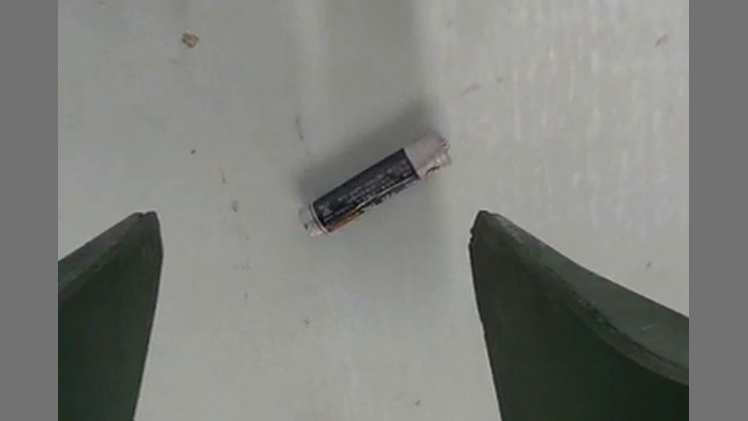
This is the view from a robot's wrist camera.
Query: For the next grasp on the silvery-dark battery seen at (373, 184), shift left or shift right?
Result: Right.
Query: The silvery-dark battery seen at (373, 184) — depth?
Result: 187 millimetres.
